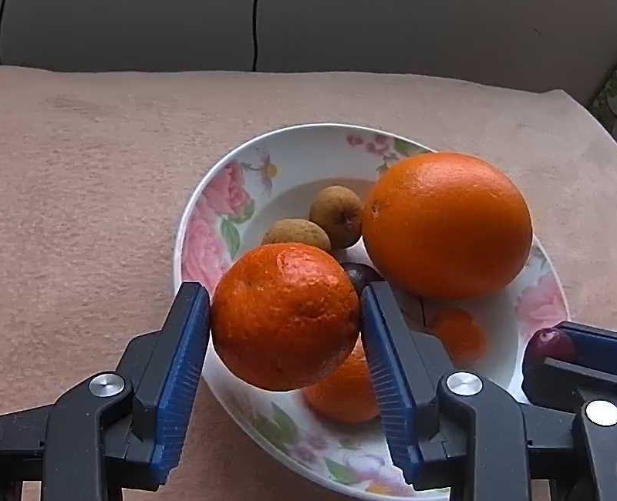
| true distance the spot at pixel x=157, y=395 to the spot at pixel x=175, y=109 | 21 cm |
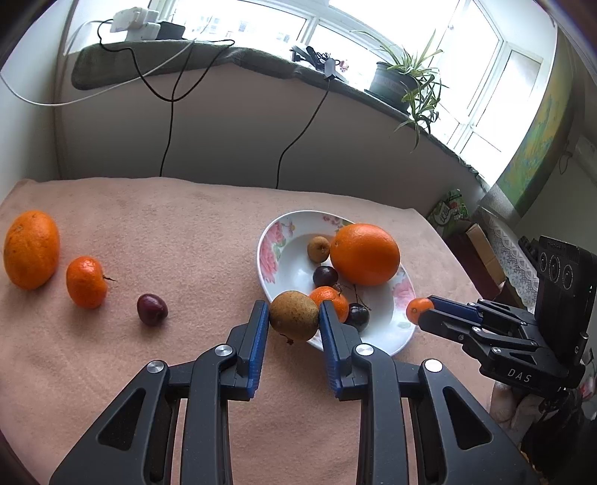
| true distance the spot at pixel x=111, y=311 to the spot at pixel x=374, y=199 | 66 cm |
